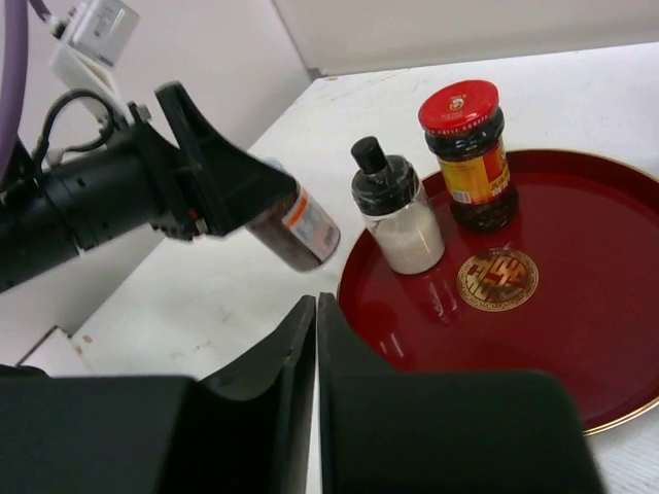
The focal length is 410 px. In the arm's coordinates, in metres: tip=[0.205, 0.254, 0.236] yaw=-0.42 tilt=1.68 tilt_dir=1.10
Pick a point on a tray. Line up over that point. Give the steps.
Tray: at (550, 293)
Where the gripper would land: (459, 477)
Offset right in the image ≈ 0.107 m
Offset up in the image ≈ 0.124 m
Image right, in the arm's axes = (cos(yaw), sin(yaw)) = (cos(-0.42), sin(-0.42)) = (0.913, -0.408)
Image up, in the arm's axes = (-sin(yaw), cos(yaw)) = (0.408, 0.913)
Move = offset right × image right + offset up × image up = 0.107 × (0.913, -0.408) + 0.124 × (0.408, 0.913) = (0.148, 0.070) m
Goal = tip + move = (0.205, 0.254) + (0.148, 0.070) = (0.353, 0.324) m
Distance to move = √(0.148² + 0.070²) = 0.164 m
Lined up already (within 0.02 m)? 0.164 ≥ 0.02, so no
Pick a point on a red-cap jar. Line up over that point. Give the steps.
Red-cap jar: at (460, 118)
Where the gripper would land: (459, 477)
Offset right in the image ≈ 0.087 m
Offset up in the image ≈ 0.208 m
Image right, in the arm's axes = (cos(yaw), sin(yaw)) = (cos(-0.42), sin(-0.42)) = (0.913, -0.408)
Image up, in the arm's axes = (-sin(yaw), cos(yaw)) = (0.408, 0.913)
Move = offset right × image right + offset up × image up = 0.087 × (0.913, -0.408) + 0.208 × (0.408, 0.913) = (0.164, 0.154) m
Goal = tip + move = (0.205, 0.254) + (0.164, 0.154) = (0.369, 0.408) m
Distance to move = √(0.164² + 0.154²) = 0.225 m
Lined up already (within 0.02 m)? 0.225 ≥ 0.02, so no
